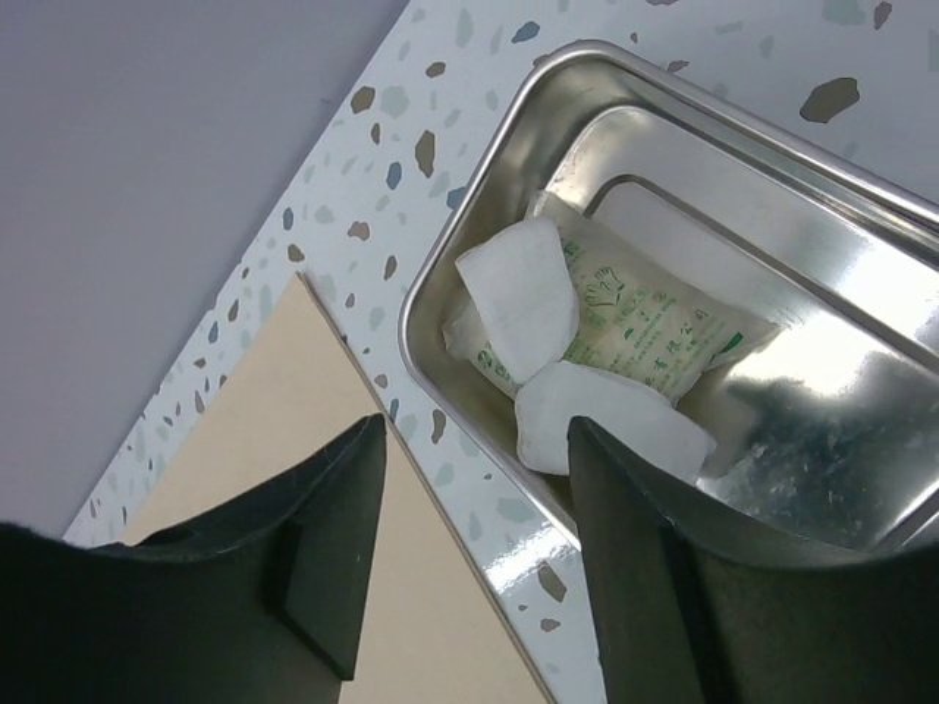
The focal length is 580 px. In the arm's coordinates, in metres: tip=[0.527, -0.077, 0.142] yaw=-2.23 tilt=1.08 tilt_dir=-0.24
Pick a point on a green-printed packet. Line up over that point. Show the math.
Green-printed packet: pixel (660, 330)
Going straight down, the gripper lands at: (617, 419)
Gap right in the picture ≈ 0.018 m
Gap up in the picture ≈ 0.033 m
Picture right, in the arm's axes = (cos(yaw), sin(yaw)) = (cos(-2.23), sin(-2.23)) = (-0.612, -0.790)
Picture up, in the arm's axes = (-sin(yaw), cos(yaw)) = (0.790, -0.612)
Move = gap right × picture right + gap up × picture up = 0.018 × (-0.612, -0.790) + 0.033 × (0.790, -0.612) = (0.015, -0.034) m
Target = tip + move = (0.527, -0.077) + (0.015, -0.034) = (0.542, -0.111) m
Length of the move = √(0.015² + (-0.034)²) = 0.037 m
Lined up before the move (within 0.02 m)? 0.037 ≥ 0.02, so no
